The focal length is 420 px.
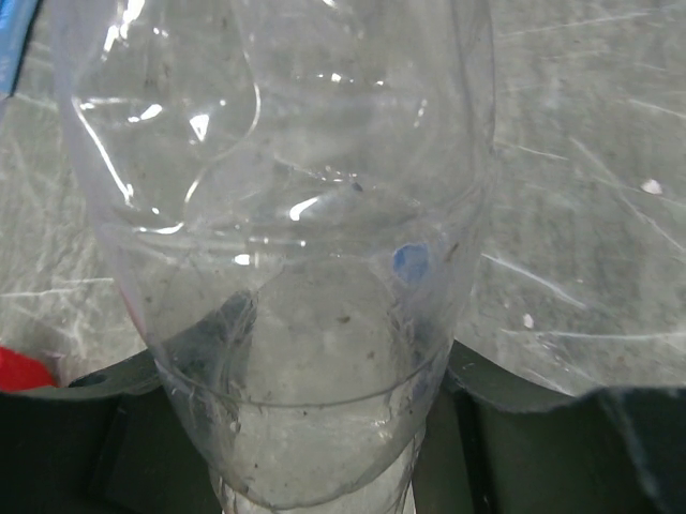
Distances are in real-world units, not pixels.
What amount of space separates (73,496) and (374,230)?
26.1 cm

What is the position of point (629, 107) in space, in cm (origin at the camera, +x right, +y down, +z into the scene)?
(17.9, -9.4, 25.7)

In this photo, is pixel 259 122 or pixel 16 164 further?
pixel 16 164

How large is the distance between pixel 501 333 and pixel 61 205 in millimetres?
422

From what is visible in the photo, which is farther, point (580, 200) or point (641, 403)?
point (580, 200)

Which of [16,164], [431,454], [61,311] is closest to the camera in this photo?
[431,454]

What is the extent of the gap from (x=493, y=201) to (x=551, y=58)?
0.106m

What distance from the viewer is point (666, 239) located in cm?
23.8

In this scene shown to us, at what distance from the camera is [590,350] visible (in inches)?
9.47

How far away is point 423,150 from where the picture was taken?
303 mm

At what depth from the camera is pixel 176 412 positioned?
82mm

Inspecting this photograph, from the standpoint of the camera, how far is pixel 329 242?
0.310 metres

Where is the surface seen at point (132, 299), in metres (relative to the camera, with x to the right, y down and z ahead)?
(-0.178, 0.034, 0.356)

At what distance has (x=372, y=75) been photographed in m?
0.323

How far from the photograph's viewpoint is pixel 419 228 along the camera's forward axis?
29.2 cm

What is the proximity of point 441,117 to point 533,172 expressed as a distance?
0.253 ft

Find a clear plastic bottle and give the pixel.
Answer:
[289,268]

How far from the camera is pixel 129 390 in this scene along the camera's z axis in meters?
0.070
